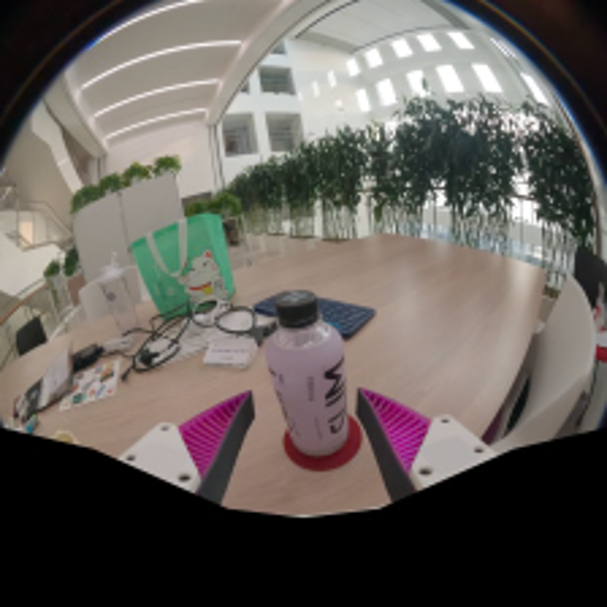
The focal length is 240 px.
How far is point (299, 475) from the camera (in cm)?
19.3
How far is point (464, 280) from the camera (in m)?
0.581
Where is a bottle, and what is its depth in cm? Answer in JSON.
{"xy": [307, 380], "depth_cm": 16.6}
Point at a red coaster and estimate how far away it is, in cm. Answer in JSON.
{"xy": [326, 462], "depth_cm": 20.4}
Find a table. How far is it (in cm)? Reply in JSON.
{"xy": [434, 299], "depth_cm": 50.7}
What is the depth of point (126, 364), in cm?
40.9
